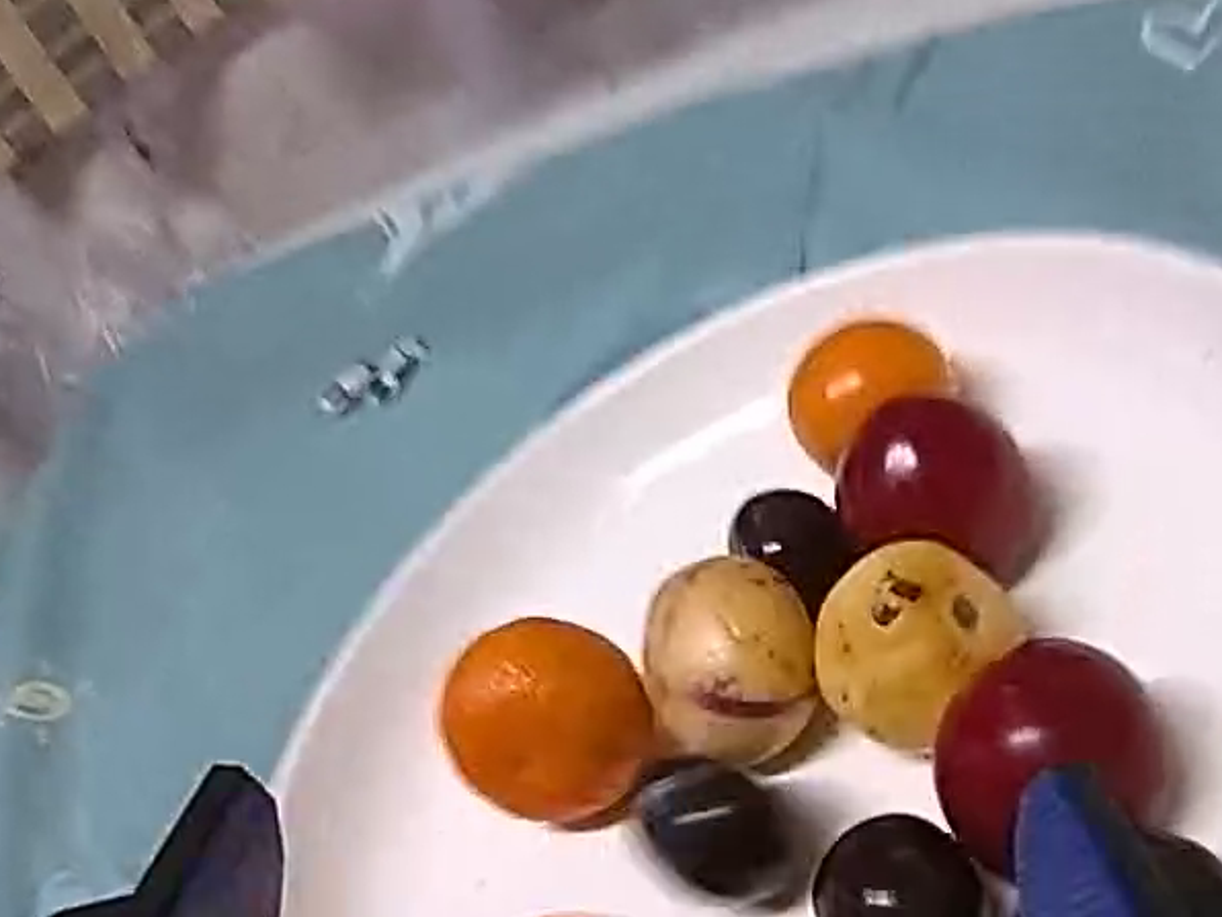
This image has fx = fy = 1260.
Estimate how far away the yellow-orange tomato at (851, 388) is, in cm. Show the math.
Physical span ≈ 3.6 cm
Opposite edges: (792, 429), (925, 337)
Apparent span = √((925 - 792)² + (429 - 337)²) = 162 px
Distance = focal length · physical span / apparent span = 1260 · 3.6 / 162 = 28.0 cm
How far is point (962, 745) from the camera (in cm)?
19.2
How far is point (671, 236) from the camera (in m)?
0.426
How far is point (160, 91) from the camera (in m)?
1.184
